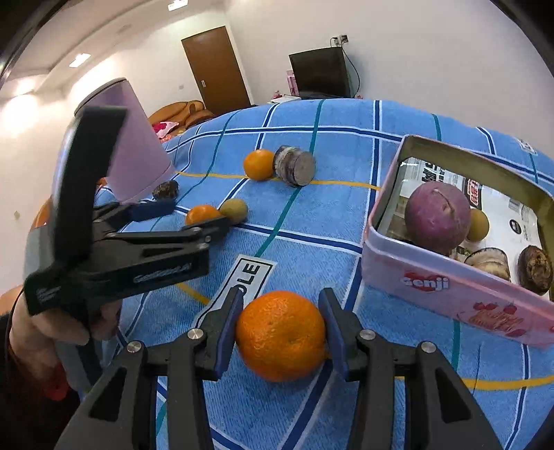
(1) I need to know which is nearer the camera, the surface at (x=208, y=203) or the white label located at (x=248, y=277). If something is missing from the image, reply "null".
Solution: the white label located at (x=248, y=277)
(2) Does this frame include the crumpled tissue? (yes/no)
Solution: no
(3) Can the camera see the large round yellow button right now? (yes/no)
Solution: no
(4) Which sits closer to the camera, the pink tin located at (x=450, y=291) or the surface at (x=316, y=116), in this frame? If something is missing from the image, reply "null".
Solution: the pink tin located at (x=450, y=291)
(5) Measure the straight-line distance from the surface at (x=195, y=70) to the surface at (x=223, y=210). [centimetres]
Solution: about 442.0 centimeters
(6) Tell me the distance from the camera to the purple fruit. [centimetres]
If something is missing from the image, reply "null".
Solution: about 10.1 centimeters
